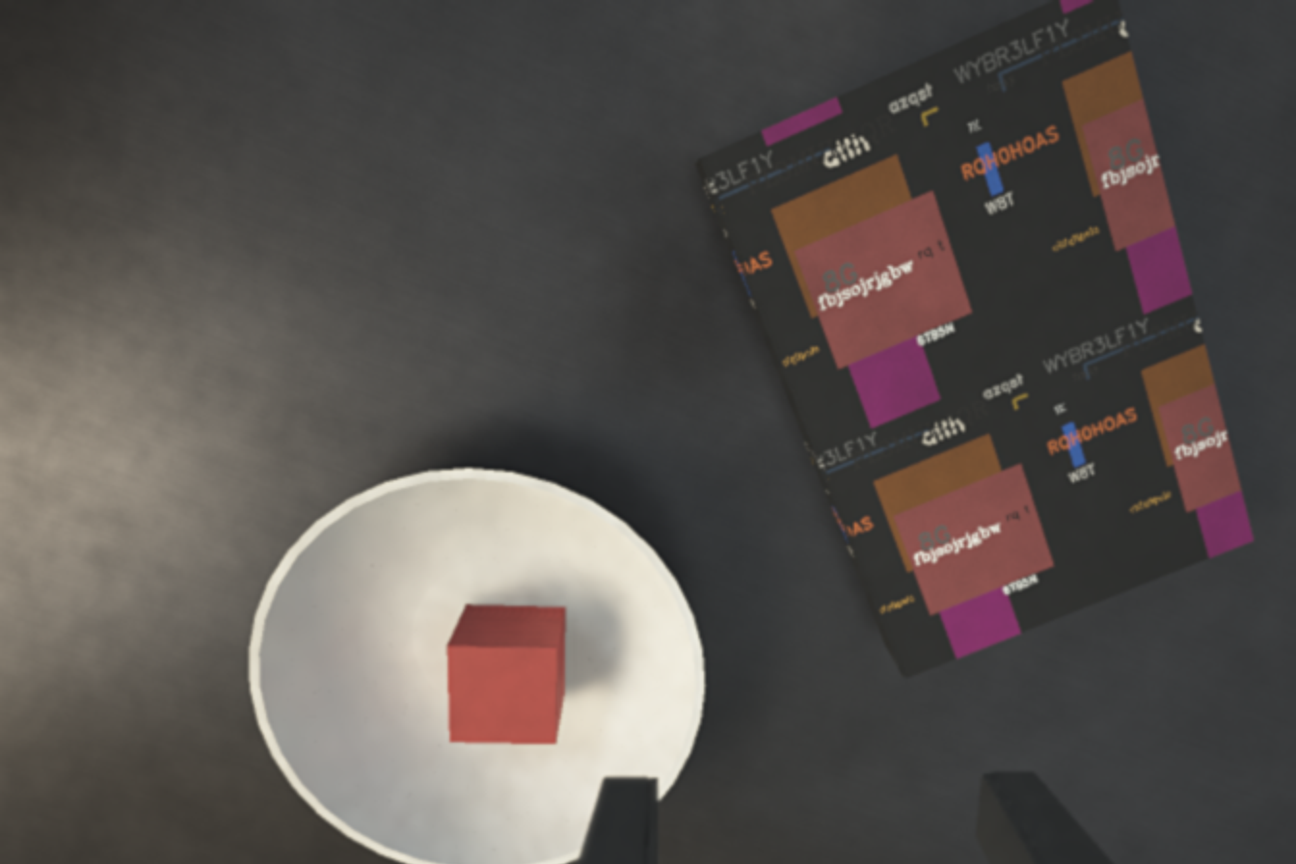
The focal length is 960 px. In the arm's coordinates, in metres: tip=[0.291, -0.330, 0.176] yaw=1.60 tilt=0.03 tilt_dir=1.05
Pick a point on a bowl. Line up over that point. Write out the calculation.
Bowl: at (386, 668)
Going straight down, the gripper lands at: (706, 428)
Gap right in the picture ≈ -0.118 m
Gap up in the picture ≈ -0.087 m
Picture right, in the arm's axes = (cos(yaw), sin(yaw)) = (cos(1.60), sin(1.60)) = (-0.029, 1.000)
Picture up, in the arm's axes = (-sin(yaw), cos(yaw)) = (-1.000, -0.029)
Move = gap right × picture right + gap up × picture up = -0.118 × (-0.029, 1.000) + (-0.087) × (-1.000, -0.029) = (0.090, -0.115) m
Goal = tip + move = (0.291, -0.330) + (0.090, -0.115) = (0.381, -0.445) m
Length of the move = √(0.090² + (-0.115)²) = 0.146 m
Lined up before the move (within 0.02 m)? 0.146 ≥ 0.02, so no
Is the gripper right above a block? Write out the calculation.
Block: at (506, 674)
Going straight down, the gripper lands at: (706, 428)
Gap right in the picture ≈ -0.069 m
Gap up in the picture ≈ -0.073 m
Picture right, in the arm's axes = (cos(yaw), sin(yaw)) = (cos(1.60), sin(1.60)) = (-0.029, 1.000)
Picture up, in the arm's axes = (-sin(yaw), cos(yaw)) = (-1.000, -0.029)
Move = gap right × picture right + gap up × picture up = -0.069 × (-0.029, 1.000) + (-0.073) × (-1.000, -0.029) = (0.075, -0.067) m
Goal = tip + move = (0.291, -0.330) + (0.075, -0.067) = (0.366, -0.397) m
Length of the move = √(0.075² + (-0.067)²) = 0.101 m
Lined up (within 0.02 m)? 0.101 ≥ 0.02, so no
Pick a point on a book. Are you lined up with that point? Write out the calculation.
Book: at (988, 332)
Going straight down, the gripper lands at: (706, 428)
Gap right in the picture ≈ 0.087 m
Gap up in the picture ≈ 0.036 m
Picture right, in the arm's axes = (cos(yaw), sin(yaw)) = (cos(1.60), sin(1.60)) = (-0.029, 1.000)
Picture up, in the arm's axes = (-sin(yaw), cos(yaw)) = (-1.000, -0.029)
Move = gap right × picture right + gap up × picture up = 0.087 × (-0.029, 1.000) + 0.036 × (-1.000, -0.029) = (-0.039, 0.086) m
Goal = tip + move = (0.291, -0.330) + (-0.039, 0.086) = (0.252, -0.244) m
Length of the move = √((-0.039)² + 0.086²) = 0.094 m
Lined up (within 0.02 m)? 0.094 ≥ 0.02, so no
